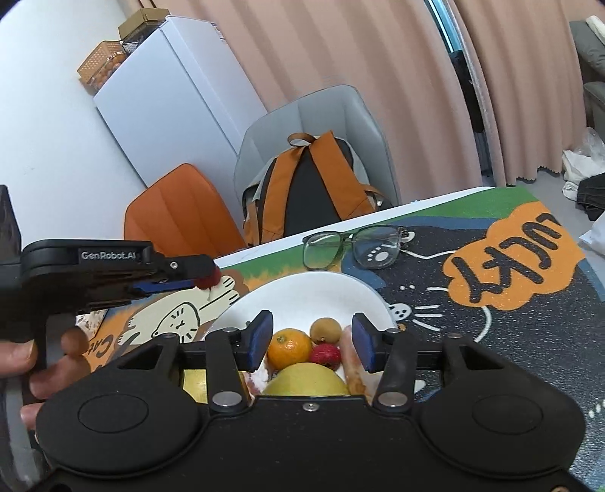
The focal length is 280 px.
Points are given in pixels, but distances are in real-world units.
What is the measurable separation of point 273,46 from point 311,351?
1.391 meters

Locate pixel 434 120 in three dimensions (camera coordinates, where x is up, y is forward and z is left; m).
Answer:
(0.636, 1.198, -0.614)

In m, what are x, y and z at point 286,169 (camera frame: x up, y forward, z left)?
(0.199, 0.681, 0.061)

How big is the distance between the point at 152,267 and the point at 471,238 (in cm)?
28.6

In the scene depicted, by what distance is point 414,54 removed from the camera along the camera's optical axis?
3.345ft

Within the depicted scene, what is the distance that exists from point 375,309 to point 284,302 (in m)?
0.103

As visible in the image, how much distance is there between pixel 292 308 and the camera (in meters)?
0.273

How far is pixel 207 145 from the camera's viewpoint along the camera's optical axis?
3.221 ft

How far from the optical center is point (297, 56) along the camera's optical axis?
1.123 metres

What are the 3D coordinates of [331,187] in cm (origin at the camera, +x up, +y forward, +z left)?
(13.2, 59.7, -4.4)

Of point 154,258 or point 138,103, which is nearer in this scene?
point 154,258

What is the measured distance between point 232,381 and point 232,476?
30 millimetres

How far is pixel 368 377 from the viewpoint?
15.6 cm

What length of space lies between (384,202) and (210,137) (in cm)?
72.9

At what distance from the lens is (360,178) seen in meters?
0.599

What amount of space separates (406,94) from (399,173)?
42.2 cm

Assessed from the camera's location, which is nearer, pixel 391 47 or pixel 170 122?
pixel 170 122

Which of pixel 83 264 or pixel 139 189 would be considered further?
pixel 139 189

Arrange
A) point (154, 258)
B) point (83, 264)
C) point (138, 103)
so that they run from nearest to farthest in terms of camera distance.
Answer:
point (83, 264) < point (154, 258) < point (138, 103)

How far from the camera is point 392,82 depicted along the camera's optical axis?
113.0cm

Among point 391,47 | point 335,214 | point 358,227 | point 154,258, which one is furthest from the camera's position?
point 391,47

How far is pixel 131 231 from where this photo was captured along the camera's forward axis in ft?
3.249

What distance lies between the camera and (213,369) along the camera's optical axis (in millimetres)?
69
